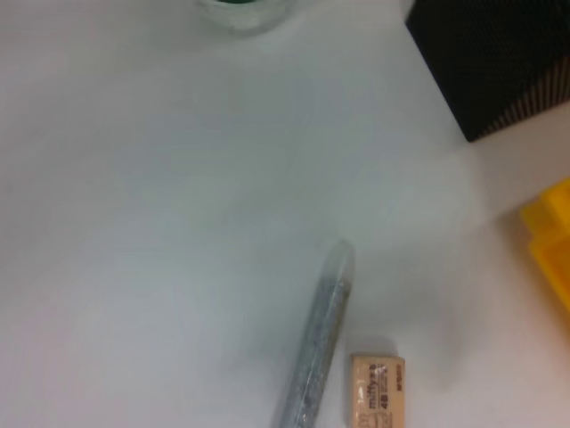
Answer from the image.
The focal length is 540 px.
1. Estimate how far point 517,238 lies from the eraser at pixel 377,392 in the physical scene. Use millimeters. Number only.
96
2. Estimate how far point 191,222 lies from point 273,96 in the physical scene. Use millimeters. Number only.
73
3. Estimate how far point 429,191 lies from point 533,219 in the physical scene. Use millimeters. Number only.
52
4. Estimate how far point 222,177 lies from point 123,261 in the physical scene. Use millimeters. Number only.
58
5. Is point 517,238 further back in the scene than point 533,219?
yes
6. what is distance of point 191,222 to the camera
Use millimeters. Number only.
248
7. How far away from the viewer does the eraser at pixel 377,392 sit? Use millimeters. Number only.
224
